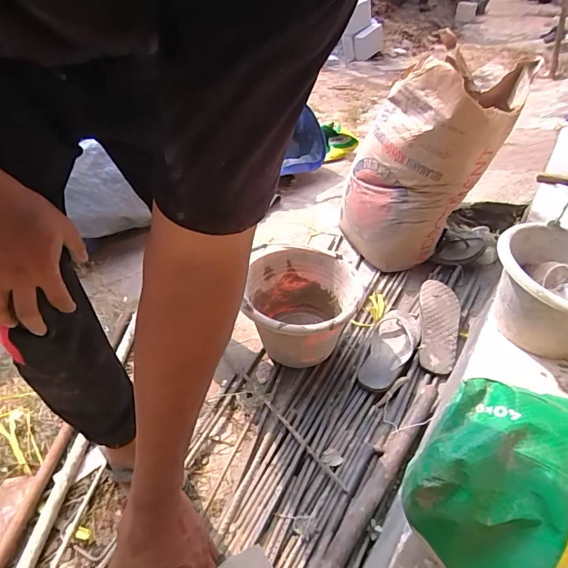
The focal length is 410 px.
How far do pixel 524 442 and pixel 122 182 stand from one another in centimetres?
115.8

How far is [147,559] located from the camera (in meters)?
0.387

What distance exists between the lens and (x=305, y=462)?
2.580 ft

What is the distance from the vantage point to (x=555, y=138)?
1419mm

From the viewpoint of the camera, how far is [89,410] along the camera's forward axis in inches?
25.94

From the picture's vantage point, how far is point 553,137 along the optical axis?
1.438 m

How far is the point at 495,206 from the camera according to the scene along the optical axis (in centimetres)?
126.9

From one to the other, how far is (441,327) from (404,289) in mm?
219

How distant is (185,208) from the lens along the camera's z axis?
268 millimetres

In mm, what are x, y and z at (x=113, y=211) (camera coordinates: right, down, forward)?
(-484, -206, 1173)

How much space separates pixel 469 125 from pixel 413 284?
453mm

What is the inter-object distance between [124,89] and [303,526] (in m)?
0.717

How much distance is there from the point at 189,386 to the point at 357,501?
50.2cm

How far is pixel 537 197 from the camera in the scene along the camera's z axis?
46.94 inches

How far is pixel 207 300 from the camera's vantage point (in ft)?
1.041

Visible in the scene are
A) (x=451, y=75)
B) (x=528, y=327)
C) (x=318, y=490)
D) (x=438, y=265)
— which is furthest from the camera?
(x=438, y=265)

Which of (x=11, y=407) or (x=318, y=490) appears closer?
(x=318, y=490)

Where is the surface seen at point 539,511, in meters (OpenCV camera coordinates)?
(0.195, 0.173, 0.315)

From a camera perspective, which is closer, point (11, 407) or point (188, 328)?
point (188, 328)

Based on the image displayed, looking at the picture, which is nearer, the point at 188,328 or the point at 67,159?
the point at 188,328

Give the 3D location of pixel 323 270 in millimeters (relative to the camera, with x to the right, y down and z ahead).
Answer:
(95, -33, 987)

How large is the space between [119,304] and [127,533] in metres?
0.813

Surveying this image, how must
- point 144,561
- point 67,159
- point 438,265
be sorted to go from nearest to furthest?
1. point 144,561
2. point 67,159
3. point 438,265
